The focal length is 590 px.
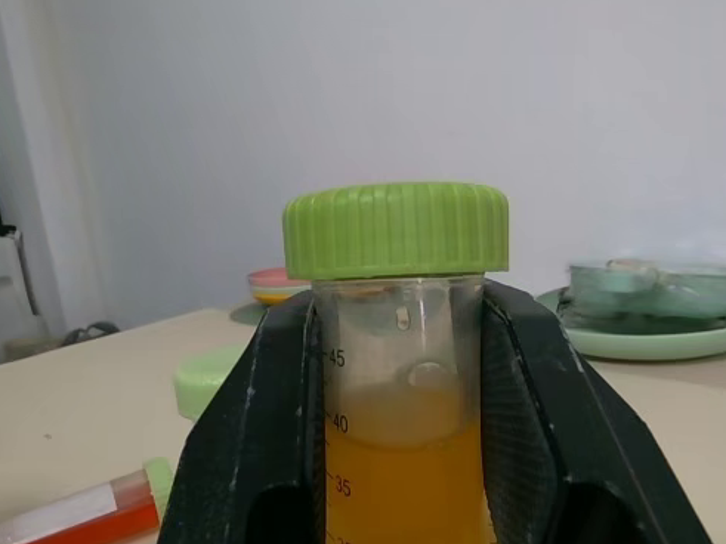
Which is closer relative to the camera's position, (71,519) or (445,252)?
(445,252)

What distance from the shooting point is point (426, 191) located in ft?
0.251

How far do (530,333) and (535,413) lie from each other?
15 mm

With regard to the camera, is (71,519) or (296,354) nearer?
(296,354)

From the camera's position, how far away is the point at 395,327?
0.082 meters

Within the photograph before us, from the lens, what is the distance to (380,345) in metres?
0.083

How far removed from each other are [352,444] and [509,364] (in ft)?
0.088

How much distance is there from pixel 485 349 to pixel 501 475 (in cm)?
1.8

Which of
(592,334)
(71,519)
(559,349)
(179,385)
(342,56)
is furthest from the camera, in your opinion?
(342,56)

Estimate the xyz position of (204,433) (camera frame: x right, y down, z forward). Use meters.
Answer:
(-0.018, 0.018, 0.064)

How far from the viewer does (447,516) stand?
0.088 m

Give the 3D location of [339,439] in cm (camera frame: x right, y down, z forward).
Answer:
(-0.4, 2.5, 8.8)

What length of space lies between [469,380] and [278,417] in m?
0.033

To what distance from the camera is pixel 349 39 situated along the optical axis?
77.2 cm

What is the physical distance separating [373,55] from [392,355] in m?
0.734

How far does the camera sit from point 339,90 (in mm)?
800

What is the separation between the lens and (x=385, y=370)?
0.083 meters

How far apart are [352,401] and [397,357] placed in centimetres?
1.0

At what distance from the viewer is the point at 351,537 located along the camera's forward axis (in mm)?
91

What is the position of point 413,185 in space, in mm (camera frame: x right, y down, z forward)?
(7, -11, 77)

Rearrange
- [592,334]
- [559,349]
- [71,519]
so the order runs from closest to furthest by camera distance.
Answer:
[559,349] → [71,519] → [592,334]

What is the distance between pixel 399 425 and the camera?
84mm

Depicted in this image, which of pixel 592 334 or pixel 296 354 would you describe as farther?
pixel 592 334
